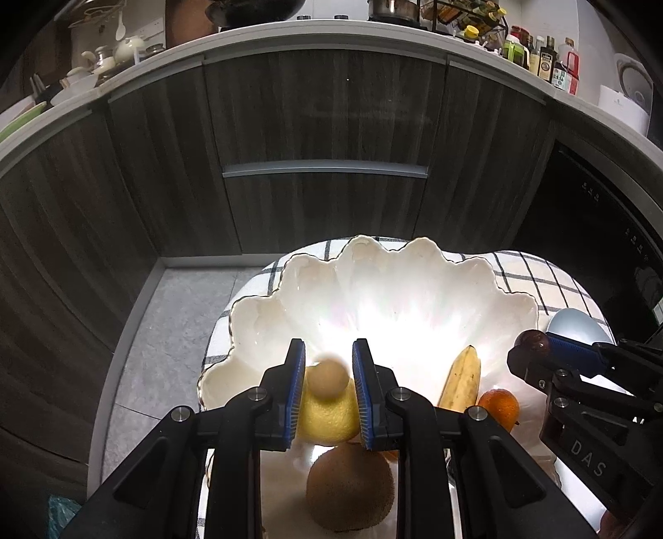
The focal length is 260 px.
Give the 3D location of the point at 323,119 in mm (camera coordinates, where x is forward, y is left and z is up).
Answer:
(550, 13, 407)

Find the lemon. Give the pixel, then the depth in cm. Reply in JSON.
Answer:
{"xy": [328, 414], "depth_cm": 14.1}

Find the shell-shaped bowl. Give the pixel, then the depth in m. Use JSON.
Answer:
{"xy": [414, 290], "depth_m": 0.247}

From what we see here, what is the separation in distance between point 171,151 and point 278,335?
2.307 ft

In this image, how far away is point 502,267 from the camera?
0.310 metres

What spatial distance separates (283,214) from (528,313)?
2.330ft

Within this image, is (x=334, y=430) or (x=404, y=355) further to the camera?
(x=404, y=355)

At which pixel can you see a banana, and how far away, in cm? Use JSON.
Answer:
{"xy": [461, 382], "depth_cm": 17.5}

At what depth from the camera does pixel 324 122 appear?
556 mm

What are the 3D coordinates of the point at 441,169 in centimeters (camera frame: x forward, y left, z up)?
(63.9, -32.9, 32.5)

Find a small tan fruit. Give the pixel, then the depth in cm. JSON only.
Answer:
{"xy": [328, 377], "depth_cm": 15.4}

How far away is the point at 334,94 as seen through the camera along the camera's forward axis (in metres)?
0.497

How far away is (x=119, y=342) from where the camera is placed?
2.123 feet

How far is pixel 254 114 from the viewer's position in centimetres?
52.8

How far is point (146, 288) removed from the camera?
0.826 meters

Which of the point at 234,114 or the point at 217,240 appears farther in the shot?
the point at 217,240

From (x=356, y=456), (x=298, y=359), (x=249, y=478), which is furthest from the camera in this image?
(x=356, y=456)

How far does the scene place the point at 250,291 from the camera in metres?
0.272

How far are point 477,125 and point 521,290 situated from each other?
1.713 ft

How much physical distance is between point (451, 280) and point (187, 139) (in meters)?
0.727

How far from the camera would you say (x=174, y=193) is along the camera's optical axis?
0.681 metres
